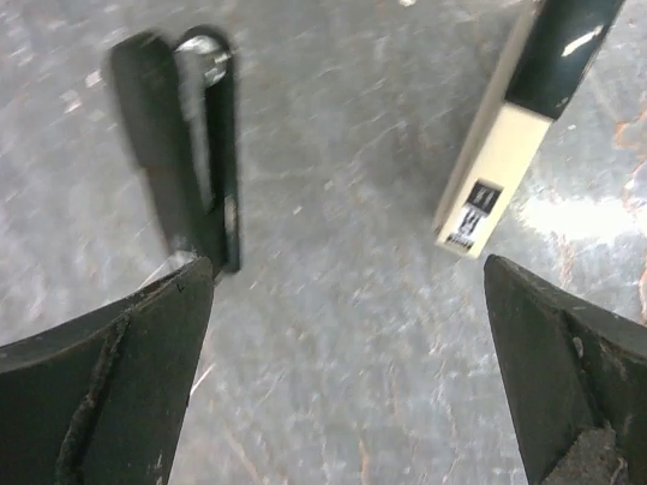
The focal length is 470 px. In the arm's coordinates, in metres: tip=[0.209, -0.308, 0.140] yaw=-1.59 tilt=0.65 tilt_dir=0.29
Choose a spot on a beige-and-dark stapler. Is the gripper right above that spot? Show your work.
Beige-and-dark stapler: at (527, 112)
Spot straight below the gripper: (402, 186)
Offset right in the picture ≈ 0.060 m
Offset up in the picture ≈ 0.045 m
Picture right, in the arm's axes = (cos(yaw), sin(yaw)) = (cos(-1.59), sin(-1.59)) = (-0.019, -1.000)
Picture up, in the arm's axes = (-sin(yaw), cos(yaw)) = (1.000, -0.019)
Move = offset right × picture right + offset up × picture up = 0.060 × (-0.019, -1.000) + 0.045 × (1.000, -0.019) = (0.044, -0.061) m
Goal = tip + move = (0.209, -0.308) + (0.044, -0.061) = (0.253, -0.369) m
Distance to move = √(0.044² + (-0.061)²) = 0.075 m
Lined up (within 0.02 m)? 0.075 ≥ 0.02, so no
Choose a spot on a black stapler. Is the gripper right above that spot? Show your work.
Black stapler: at (191, 160)
Spot straight below the gripper: (402, 186)
Offset right in the picture ≈ -0.106 m
Offset up in the picture ≈ 0.019 m
Picture right, in the arm's axes = (cos(yaw), sin(yaw)) = (cos(-1.59), sin(-1.59)) = (-0.019, -1.000)
Picture up, in the arm's axes = (-sin(yaw), cos(yaw)) = (1.000, -0.019)
Move = offset right × picture right + offset up × picture up = -0.106 × (-0.019, -1.000) + 0.019 × (1.000, -0.019) = (0.021, 0.106) m
Goal = tip + move = (0.209, -0.308) + (0.021, 0.106) = (0.230, -0.202) m
Distance to move = √(0.021² + 0.106²) = 0.108 m
Lined up (within 0.02 m)? 0.108 ≥ 0.02, so no
